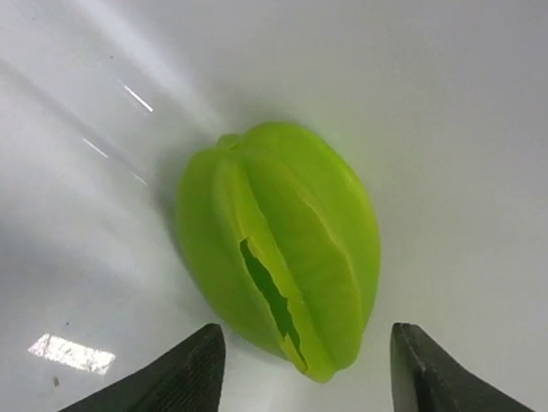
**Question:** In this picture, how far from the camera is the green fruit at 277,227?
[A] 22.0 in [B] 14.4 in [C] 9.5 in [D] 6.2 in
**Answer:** D

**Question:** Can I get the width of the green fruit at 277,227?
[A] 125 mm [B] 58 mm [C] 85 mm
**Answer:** B

